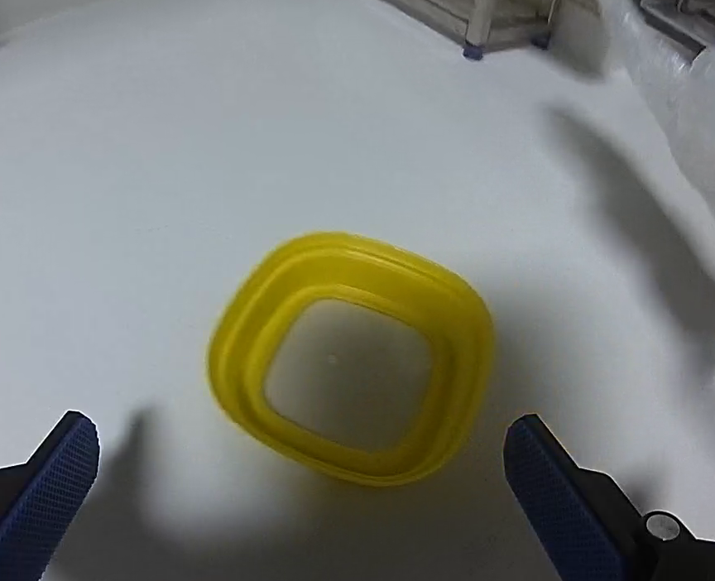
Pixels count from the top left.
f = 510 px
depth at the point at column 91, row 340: 14 centimeters
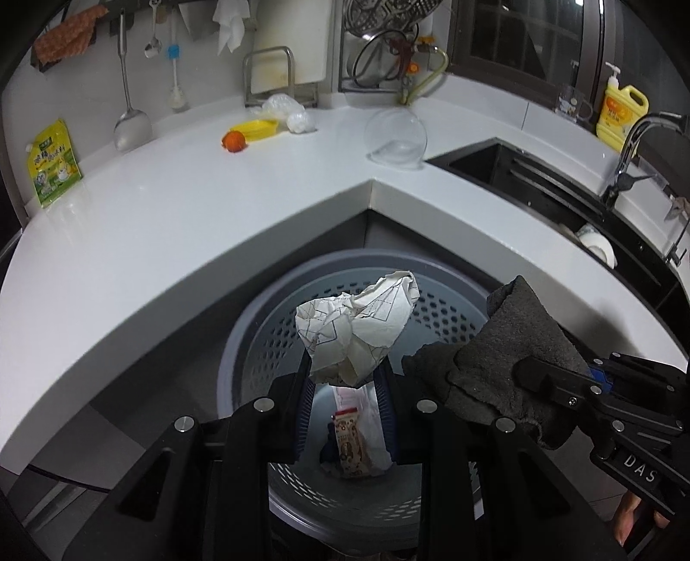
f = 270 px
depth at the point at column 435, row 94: 60 centimeters
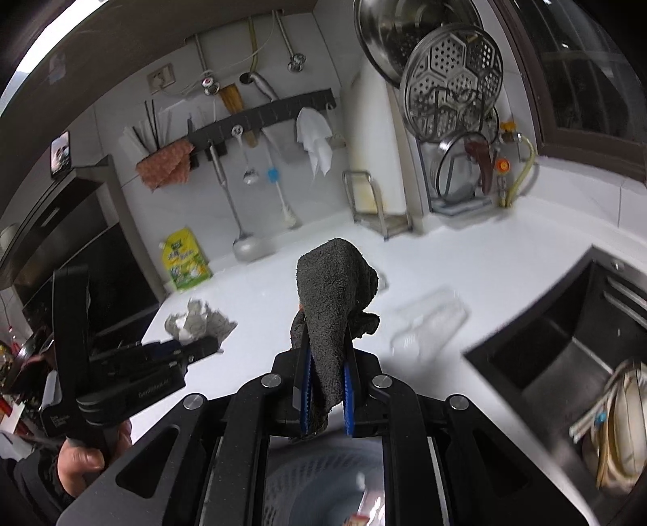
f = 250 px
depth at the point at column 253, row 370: 32 centimeters
